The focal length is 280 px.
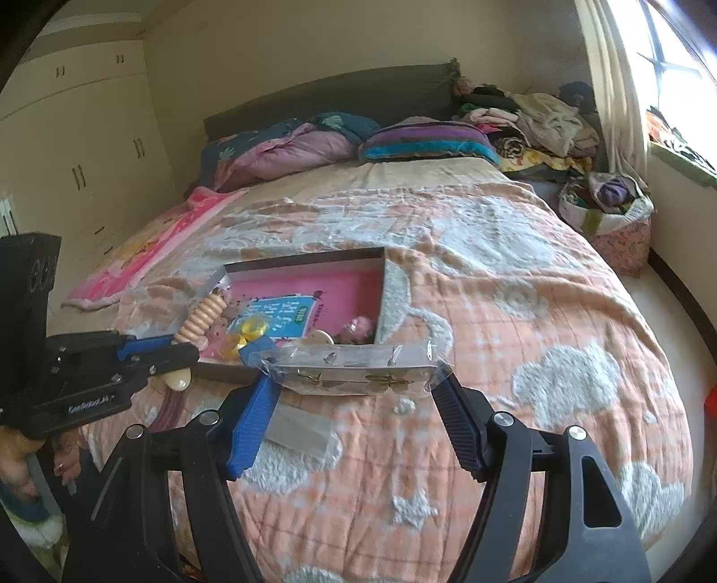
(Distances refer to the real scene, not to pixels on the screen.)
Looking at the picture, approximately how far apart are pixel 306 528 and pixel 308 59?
2.569 metres

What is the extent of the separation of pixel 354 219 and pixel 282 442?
50.3 cm

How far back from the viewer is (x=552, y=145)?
1088 millimetres

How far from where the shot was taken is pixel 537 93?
1.159m

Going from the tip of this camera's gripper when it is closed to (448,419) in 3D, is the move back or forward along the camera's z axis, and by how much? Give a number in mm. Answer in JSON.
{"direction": "back", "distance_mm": 39}

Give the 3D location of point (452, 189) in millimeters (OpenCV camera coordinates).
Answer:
(254, -277, 661)

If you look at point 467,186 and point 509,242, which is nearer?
point 509,242

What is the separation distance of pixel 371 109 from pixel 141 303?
74.37 inches

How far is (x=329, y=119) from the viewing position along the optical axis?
1.190m

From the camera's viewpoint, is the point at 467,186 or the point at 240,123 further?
the point at 240,123

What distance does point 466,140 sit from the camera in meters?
1.003

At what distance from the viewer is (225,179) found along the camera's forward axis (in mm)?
1256

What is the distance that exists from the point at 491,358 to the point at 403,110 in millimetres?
1946

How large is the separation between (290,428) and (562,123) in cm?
181.7

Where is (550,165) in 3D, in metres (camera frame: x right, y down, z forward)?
(1.119, -0.740, 1.158)

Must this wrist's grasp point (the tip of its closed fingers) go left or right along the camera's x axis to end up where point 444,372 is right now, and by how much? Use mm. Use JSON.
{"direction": "right", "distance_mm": 33}

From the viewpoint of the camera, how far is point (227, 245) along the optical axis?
63.1cm

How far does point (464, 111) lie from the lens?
1.333m

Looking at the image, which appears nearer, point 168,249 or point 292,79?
point 168,249

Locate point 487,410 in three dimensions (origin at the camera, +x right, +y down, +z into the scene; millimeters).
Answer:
(44, 39, 78)

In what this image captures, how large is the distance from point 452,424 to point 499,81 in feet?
7.678

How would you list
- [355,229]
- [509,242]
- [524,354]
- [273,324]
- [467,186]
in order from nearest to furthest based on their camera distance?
[524,354]
[273,324]
[509,242]
[355,229]
[467,186]

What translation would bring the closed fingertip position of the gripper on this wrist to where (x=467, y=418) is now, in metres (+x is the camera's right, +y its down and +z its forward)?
(0.034, 0.003, -0.052)

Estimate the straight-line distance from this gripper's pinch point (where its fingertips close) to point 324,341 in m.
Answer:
0.149

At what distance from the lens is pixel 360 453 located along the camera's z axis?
0.685 ft

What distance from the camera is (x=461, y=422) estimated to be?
0.259 ft

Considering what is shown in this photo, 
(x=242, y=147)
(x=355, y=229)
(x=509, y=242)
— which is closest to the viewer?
(x=509, y=242)
